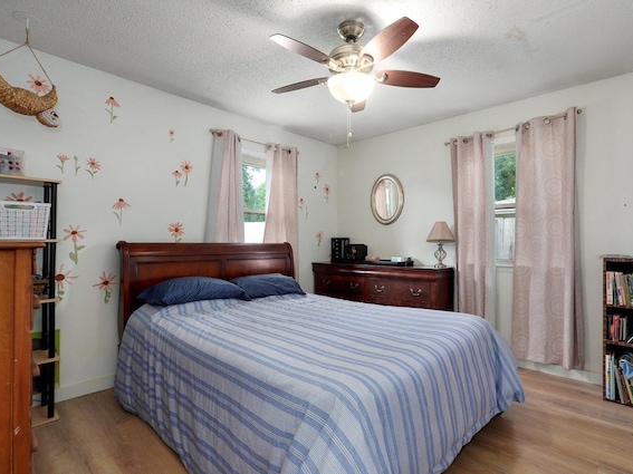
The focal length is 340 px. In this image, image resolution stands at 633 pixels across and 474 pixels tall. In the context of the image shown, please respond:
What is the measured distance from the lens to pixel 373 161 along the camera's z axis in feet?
14.5

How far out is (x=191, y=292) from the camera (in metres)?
2.63

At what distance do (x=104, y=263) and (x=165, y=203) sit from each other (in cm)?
72

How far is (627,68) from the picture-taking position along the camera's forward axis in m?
2.58

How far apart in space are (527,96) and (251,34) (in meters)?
2.58

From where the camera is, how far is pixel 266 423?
1.33 metres

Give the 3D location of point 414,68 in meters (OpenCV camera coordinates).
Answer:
(0.78, -1.33, 2.63)

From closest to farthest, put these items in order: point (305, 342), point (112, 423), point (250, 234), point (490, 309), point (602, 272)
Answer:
point (305, 342) < point (112, 423) < point (602, 272) < point (490, 309) < point (250, 234)

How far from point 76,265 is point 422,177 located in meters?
3.47

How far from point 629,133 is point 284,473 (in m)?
3.47

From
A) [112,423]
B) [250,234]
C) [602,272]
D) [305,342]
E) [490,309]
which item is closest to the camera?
[305,342]

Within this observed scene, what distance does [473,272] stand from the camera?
3400mm

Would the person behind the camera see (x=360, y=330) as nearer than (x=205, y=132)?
Yes

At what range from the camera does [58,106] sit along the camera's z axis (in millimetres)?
2608

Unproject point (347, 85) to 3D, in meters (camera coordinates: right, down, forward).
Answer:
(0.18, -0.89, 1.97)

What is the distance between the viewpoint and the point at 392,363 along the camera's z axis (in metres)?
1.45

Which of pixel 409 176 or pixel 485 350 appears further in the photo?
pixel 409 176

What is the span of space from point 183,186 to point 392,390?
9.00 feet

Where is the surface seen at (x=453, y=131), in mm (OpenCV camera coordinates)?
(1516, -1169, 3667)

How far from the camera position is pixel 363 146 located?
4550mm

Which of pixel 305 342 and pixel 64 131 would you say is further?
pixel 64 131

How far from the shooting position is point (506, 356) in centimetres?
216

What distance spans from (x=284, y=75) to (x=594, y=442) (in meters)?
3.28
